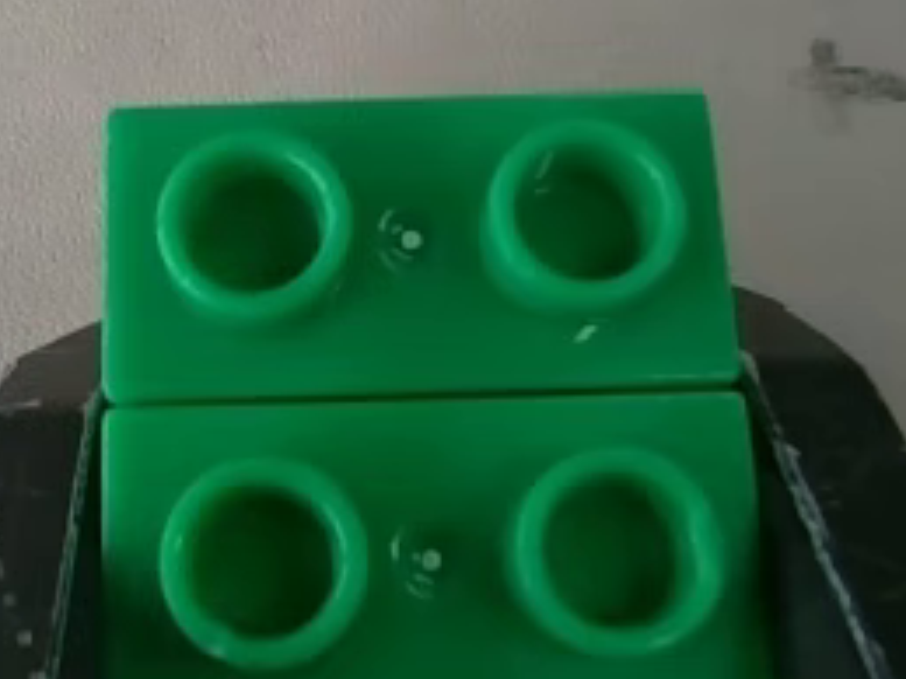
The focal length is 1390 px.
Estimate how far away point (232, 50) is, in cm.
11.5
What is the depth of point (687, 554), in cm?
7.0
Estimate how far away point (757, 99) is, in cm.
10.8
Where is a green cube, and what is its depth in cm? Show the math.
Location: (344, 246)
Edges: (106, 255), (722, 239)
Size in pixels = sqrt((722 - 106)**2 + (255 - 239)**2) = 616 px
Physical size ~ 3.4 cm
Distance from the camera = focal length * physical size / size in pixels = 1390 * 3.4 / 616 = 7.7 cm
